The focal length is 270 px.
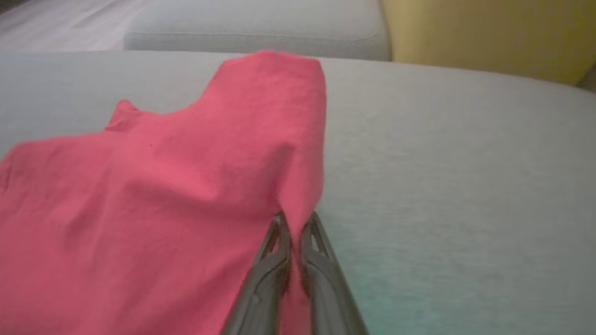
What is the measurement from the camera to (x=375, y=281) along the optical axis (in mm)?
153

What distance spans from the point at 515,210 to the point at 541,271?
0.046 m

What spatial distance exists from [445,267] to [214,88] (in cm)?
16.6

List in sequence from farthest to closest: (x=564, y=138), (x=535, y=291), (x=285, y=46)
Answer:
(x=285, y=46), (x=564, y=138), (x=535, y=291)

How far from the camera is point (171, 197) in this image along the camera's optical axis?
10.9cm

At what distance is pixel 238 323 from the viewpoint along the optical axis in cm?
5.7

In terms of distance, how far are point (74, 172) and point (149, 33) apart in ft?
1.674

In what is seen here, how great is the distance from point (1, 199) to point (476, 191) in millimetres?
315

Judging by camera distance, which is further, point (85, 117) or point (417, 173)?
point (85, 117)

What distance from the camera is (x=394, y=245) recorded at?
16.9 cm

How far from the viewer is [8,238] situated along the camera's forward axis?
13.2cm

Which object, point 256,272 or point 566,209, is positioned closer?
point 256,272

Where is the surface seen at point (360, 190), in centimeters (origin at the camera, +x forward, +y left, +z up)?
(19.8, -4.7, -1.7)

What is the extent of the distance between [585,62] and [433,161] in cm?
44.3

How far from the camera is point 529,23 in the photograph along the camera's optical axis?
40.2 centimetres

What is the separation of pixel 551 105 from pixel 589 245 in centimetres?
20.7

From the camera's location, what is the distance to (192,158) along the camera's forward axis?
11.1 cm

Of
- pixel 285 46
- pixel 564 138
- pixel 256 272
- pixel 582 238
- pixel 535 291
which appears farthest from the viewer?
pixel 285 46

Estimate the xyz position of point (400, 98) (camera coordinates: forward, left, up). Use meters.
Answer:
(0.291, -0.108, 0.073)

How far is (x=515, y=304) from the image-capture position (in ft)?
0.474

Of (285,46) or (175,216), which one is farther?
(285,46)

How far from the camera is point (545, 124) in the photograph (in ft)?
0.893

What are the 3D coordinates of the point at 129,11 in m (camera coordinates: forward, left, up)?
(1.675, 1.035, 0.956)
